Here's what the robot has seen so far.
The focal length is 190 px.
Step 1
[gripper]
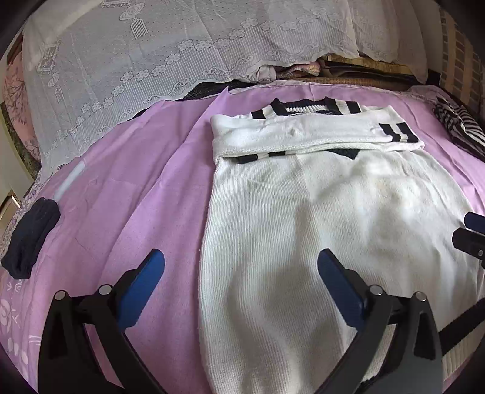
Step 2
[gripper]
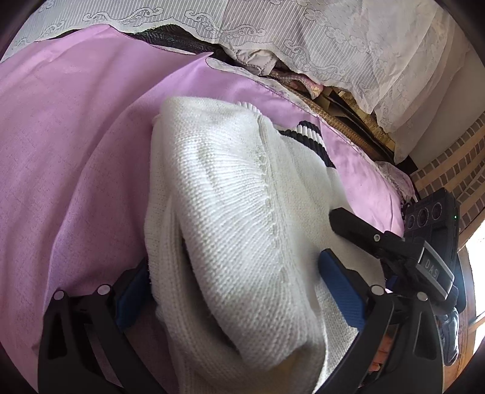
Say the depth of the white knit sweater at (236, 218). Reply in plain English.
The picture puts the white knit sweater at (236, 218) at a depth of 7.9 cm.
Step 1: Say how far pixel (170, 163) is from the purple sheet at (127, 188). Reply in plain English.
Going straight from pixel (170, 163) to the purple sheet at (127, 188) covers 7.7 cm.
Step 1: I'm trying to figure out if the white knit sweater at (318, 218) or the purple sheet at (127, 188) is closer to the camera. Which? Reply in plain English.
Between the white knit sweater at (318, 218) and the purple sheet at (127, 188), the one closer to the camera is the white knit sweater.
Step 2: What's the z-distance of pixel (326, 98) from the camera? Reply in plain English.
The picture puts pixel (326, 98) at a depth of 43.5 cm.
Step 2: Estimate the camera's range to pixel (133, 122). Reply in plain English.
Pixel (133, 122) sits 12.1 cm from the camera.
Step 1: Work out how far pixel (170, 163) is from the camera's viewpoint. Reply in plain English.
The depth of pixel (170, 163) is 25.3 cm.
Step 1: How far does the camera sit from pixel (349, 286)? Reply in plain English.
The picture puts pixel (349, 286) at a depth of 6.8 cm.
